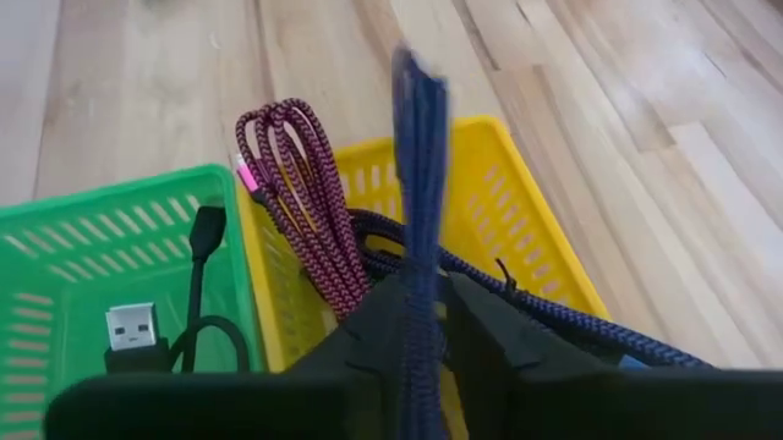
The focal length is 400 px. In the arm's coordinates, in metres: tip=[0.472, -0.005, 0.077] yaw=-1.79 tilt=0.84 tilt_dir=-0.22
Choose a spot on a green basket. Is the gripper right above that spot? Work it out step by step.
Green basket: pixel (74, 245)
Going straight down, the gripper lands at: (426, 290)
Gap right in the picture ≈ -0.144 m
Gap up in the picture ≈ 0.035 m
Picture right, in the arm's axes = (cos(yaw), sin(yaw)) = (cos(-1.79), sin(-1.79)) = (-0.217, -0.976)
Picture up, in the arm's axes = (-sin(yaw), cos(yaw)) = (0.976, -0.217)
Move = gap right × picture right + gap up × picture up = -0.144 × (-0.217, -0.976) + 0.035 × (0.976, -0.217) = (0.065, 0.133) m
Target = tip + move = (0.472, -0.005) + (0.065, 0.133) = (0.537, 0.128) m
Distance to move = √(0.065² + 0.133²) = 0.148 m
Lined up (within 0.02 m)? 0.148 ≥ 0.02, so no
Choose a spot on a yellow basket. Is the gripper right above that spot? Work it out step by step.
Yellow basket: pixel (537, 209)
Going straight down, the gripper lands at: (426, 290)
Gap right in the picture ≈ 0.047 m
Gap up in the picture ≈ 0.041 m
Picture right, in the arm's axes = (cos(yaw), sin(yaw)) = (cos(-1.79), sin(-1.79)) = (-0.217, -0.976)
Picture up, in the arm's axes = (-sin(yaw), cos(yaw)) = (0.976, -0.217)
Move = gap right × picture right + gap up × picture up = 0.047 × (-0.217, -0.976) + 0.041 × (0.976, -0.217) = (0.030, -0.055) m
Target = tip + move = (0.472, -0.005) + (0.030, -0.055) = (0.502, -0.060) m
Distance to move = √(0.030² + (-0.055)²) = 0.063 m
Lined up (within 0.02 m)? 0.063 ≥ 0.02, so no
